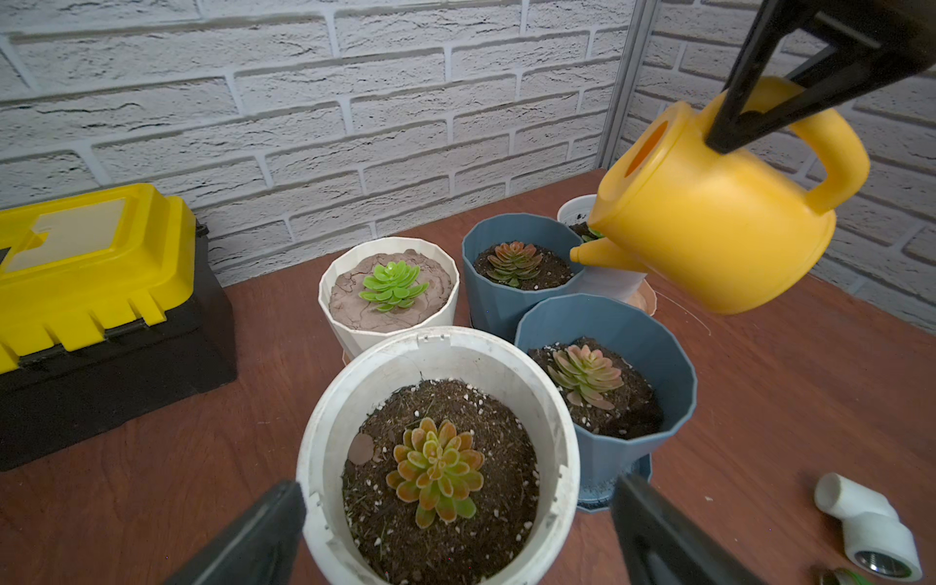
Euclidean distance to the wide white pot seen at (324,431) from fingertips ... 14.8 centimetres.
